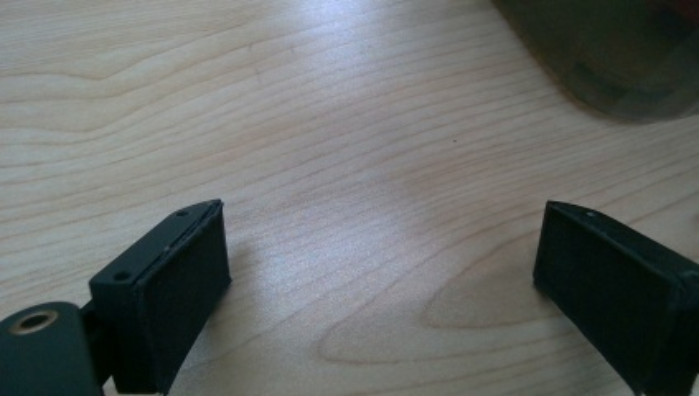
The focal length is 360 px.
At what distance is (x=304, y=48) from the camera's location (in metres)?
0.142

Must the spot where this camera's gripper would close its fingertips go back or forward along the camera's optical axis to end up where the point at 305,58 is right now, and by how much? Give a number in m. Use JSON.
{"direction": "forward", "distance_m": 0.026}

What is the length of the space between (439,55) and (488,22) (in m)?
0.031

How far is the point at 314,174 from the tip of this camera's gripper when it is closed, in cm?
2.6

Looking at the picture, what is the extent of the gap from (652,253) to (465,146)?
0.220 ft

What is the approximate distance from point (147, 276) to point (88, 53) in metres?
0.128

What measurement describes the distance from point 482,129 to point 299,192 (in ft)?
0.218

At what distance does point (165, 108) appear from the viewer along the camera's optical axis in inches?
5.05

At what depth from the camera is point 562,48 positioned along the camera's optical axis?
0.133m

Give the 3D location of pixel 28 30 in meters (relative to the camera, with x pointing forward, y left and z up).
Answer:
(0.147, 0.133, 0.069)

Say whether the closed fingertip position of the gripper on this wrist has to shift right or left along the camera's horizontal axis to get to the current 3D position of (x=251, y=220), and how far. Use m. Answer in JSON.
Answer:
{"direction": "left", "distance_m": 0.039}

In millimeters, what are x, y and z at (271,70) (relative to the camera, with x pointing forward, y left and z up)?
(137, 30, 49)

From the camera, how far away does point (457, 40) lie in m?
0.145

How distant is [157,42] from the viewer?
14.4cm

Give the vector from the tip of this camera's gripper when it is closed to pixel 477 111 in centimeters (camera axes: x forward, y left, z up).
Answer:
(1.4, -3.6, 3.9)

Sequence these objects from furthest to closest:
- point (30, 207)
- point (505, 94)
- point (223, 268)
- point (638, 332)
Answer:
point (505, 94) → point (30, 207) → point (223, 268) → point (638, 332)

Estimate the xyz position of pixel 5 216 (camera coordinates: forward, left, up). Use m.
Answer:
(0.108, 0.105, -0.006)

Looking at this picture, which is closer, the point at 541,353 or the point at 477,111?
the point at 541,353

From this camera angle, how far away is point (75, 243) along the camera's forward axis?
0.342 feet

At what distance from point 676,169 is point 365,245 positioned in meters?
0.106

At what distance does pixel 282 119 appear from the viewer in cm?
12.6

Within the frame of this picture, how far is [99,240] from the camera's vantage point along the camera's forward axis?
105 millimetres

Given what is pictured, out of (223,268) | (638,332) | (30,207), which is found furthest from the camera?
(30,207)

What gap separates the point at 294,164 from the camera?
11.8 cm

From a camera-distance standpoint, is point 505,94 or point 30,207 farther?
point 505,94

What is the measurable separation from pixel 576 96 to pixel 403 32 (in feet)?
0.231

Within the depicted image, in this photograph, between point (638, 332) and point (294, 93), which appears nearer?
point (638, 332)
